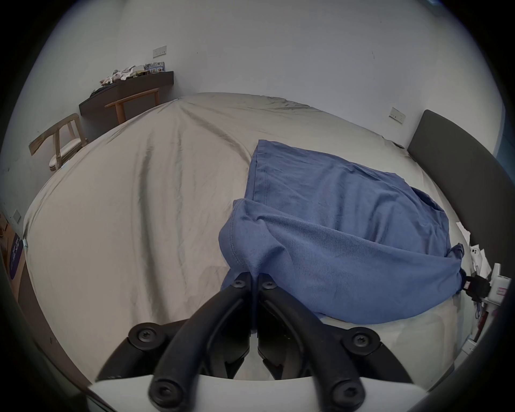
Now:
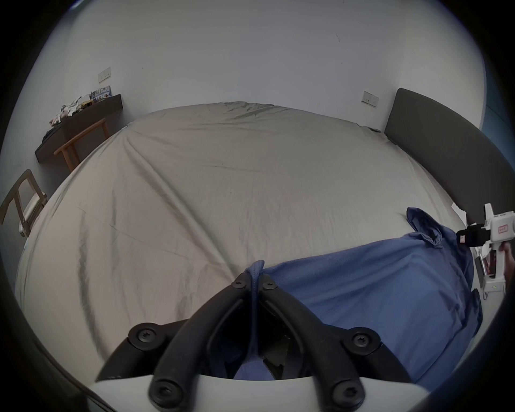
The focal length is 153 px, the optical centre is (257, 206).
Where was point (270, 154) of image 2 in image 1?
[299, 133]
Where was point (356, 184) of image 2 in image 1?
[361, 164]
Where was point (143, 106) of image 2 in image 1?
[193, 86]
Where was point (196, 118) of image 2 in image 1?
[243, 103]
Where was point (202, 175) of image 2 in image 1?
[249, 133]
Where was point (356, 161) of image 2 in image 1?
[367, 154]
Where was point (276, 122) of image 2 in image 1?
[308, 118]
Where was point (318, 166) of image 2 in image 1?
[333, 147]
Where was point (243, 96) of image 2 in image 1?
[283, 94]
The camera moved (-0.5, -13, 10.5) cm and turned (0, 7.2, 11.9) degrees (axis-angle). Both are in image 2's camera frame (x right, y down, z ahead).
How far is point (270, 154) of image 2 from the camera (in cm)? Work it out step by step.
Same point in image 1: (299, 133)
Lens distortion: too large to triangulate
Depth ≈ 36.6 cm
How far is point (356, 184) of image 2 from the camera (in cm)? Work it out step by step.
Same point in image 1: (361, 164)
Lens distortion: too large to triangulate
Depth ≈ 31.4 cm
